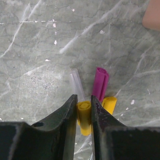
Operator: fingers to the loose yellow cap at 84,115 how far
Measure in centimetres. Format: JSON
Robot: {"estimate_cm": 2.9}
